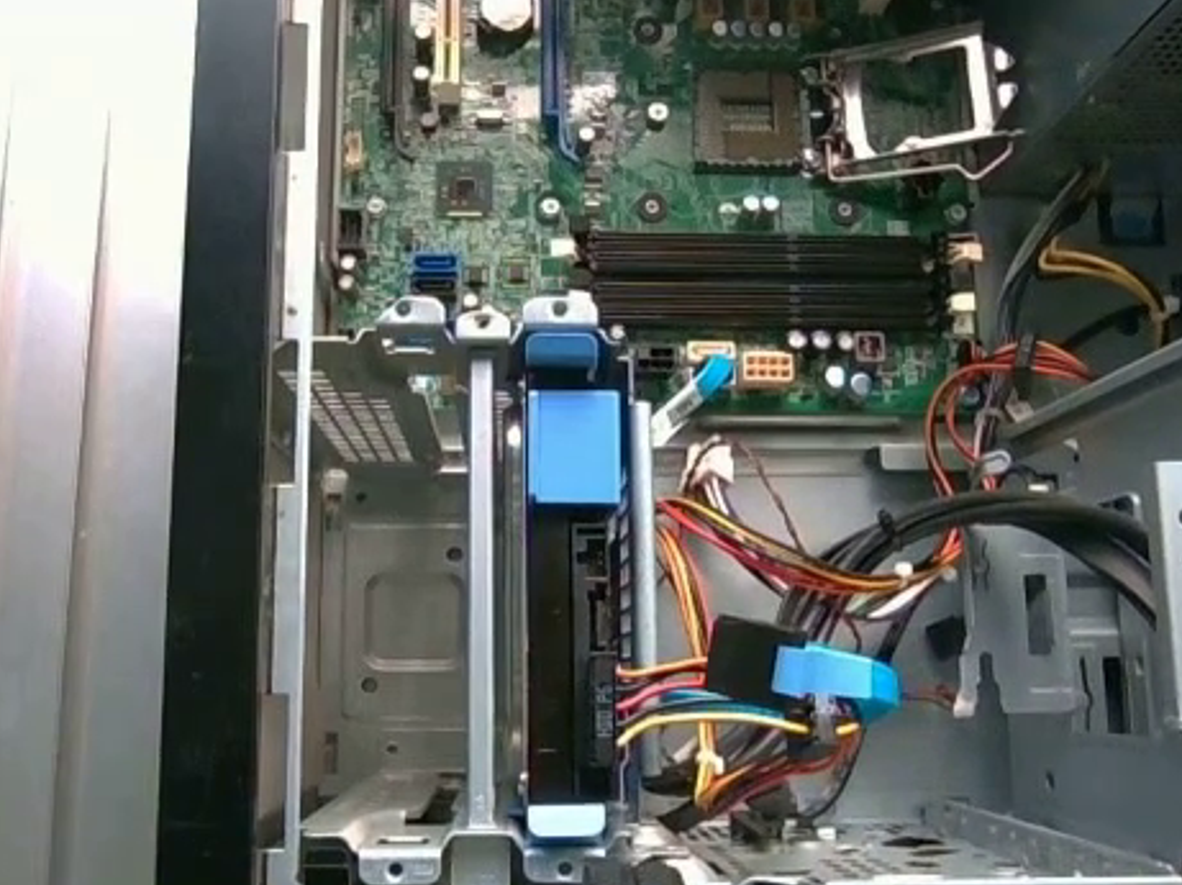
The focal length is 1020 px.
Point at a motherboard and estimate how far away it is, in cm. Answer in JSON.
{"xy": [591, 91], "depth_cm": 40.1}
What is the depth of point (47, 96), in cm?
41.0
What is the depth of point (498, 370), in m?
0.25
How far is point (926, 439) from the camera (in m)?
0.37
